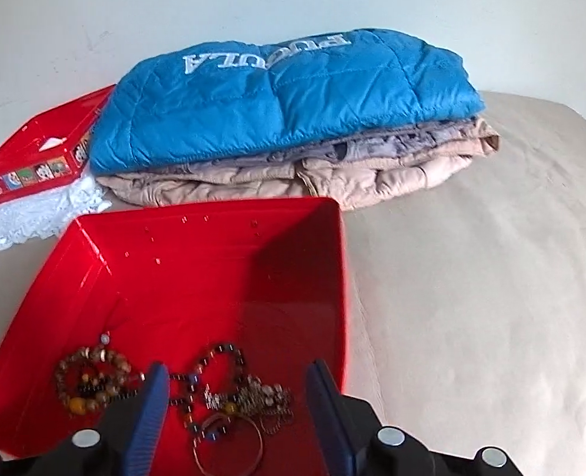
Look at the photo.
Question: The red tray at <214, 258> and the small red tin box at <32, 169>: which one is nearer to the camera?
Answer: red tray

Question: What is the depth separation between the spot at pixel <87, 287> and the spot at pixel <82, 132>, the farther of the two in meters? Number only.
Answer: 0.148

Question: Guess how far the spot at pixel <129, 340> is from the lens. Report lengths in meters. Number only.
Answer: 0.277

